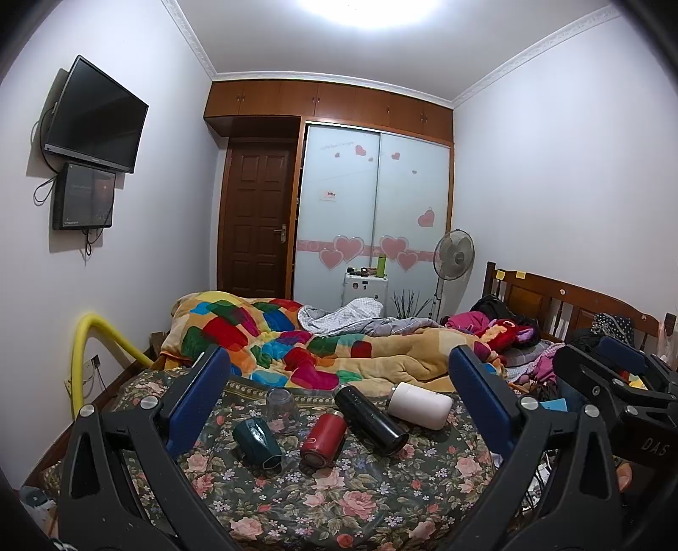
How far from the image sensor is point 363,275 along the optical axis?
7.118 feet

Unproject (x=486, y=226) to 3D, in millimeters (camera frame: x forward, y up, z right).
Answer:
(1862, 377, 1191)

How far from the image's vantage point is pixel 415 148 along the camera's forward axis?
7.565 ft

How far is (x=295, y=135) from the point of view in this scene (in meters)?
2.636

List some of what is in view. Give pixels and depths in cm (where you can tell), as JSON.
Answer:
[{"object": "green cup", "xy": [257, 442], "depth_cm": 36.7}, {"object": "clear cup", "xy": [281, 404]}, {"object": "flowery cloth", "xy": [360, 500]}]

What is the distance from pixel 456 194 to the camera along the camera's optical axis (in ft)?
7.682

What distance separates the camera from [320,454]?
0.366 m

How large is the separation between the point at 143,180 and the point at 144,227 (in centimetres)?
32.7

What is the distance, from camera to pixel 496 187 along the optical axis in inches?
67.46

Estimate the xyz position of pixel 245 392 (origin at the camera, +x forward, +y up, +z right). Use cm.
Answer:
(66.9, -34.7, -27.4)

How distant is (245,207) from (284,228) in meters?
0.528

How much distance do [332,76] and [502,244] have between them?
7.138 ft

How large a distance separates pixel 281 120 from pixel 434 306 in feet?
7.518

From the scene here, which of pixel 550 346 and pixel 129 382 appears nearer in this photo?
pixel 129 382

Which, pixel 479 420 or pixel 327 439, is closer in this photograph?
pixel 479 420

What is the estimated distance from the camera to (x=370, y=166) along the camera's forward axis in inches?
90.67

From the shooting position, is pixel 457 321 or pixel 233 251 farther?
pixel 233 251

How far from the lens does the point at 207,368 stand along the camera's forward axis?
0.094m
